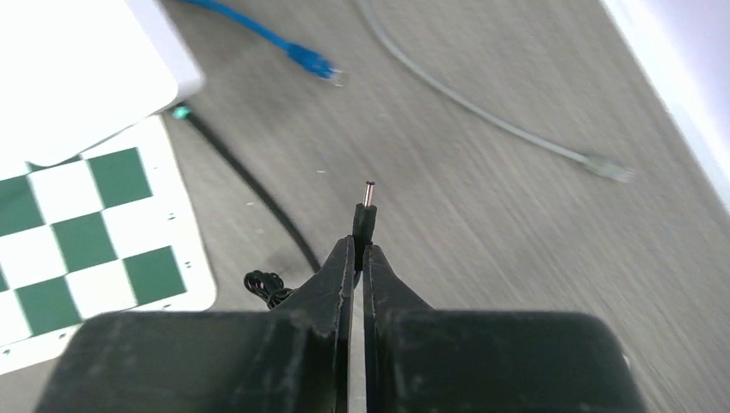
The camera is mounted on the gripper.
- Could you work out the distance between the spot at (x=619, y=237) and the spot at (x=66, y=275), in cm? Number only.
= 44
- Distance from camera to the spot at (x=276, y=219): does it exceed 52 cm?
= No
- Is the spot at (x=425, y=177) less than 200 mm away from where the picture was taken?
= No
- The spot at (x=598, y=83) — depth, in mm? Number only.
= 307
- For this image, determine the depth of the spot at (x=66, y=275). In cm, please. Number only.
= 26
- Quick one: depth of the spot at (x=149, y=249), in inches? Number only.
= 11
